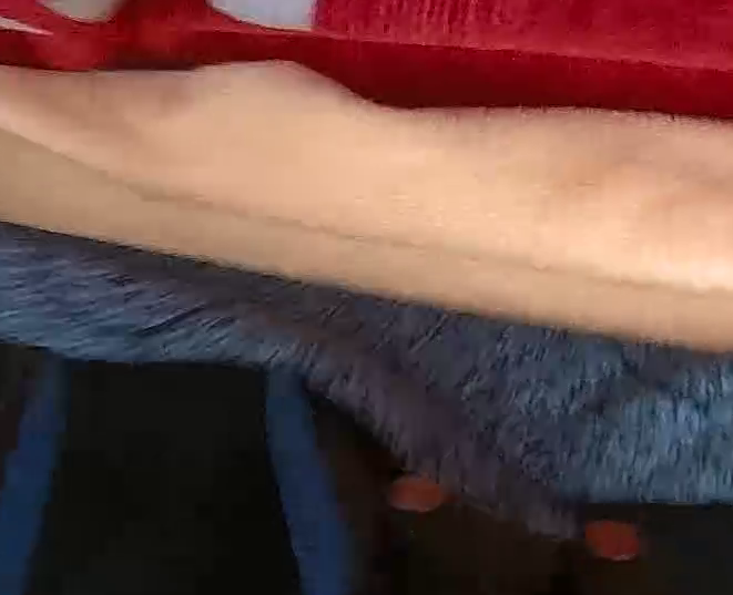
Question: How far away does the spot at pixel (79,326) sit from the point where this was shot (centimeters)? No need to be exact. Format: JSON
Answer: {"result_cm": 14}

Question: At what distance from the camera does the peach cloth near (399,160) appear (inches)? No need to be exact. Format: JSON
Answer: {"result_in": 5}

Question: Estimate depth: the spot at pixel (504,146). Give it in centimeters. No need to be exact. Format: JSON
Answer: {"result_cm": 13}

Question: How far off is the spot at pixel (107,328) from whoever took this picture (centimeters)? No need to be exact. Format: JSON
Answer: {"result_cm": 14}

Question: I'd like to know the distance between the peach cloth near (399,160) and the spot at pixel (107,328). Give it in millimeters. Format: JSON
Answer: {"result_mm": 71}

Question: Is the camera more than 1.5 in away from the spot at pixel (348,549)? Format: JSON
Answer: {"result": true}

